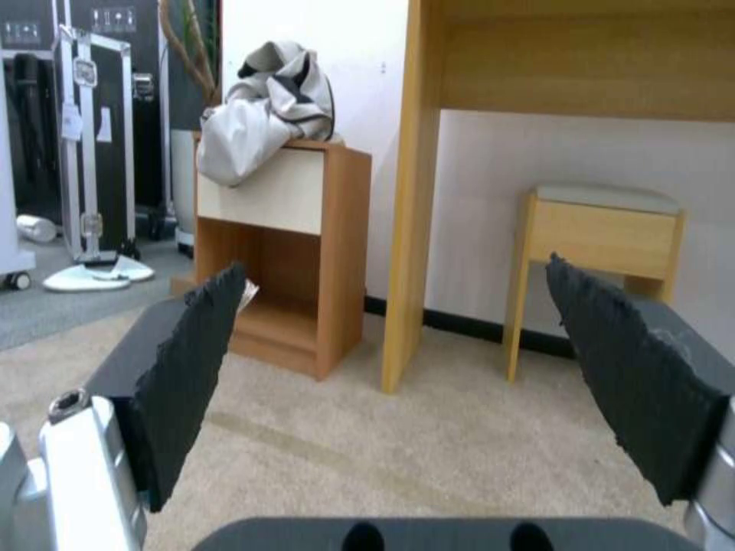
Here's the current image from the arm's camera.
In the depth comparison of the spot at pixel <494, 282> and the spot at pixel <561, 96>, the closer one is the spot at pixel <561, 96>.
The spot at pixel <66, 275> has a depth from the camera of 1.34 metres.
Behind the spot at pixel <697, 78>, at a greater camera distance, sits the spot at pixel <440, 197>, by 0.34 metres.
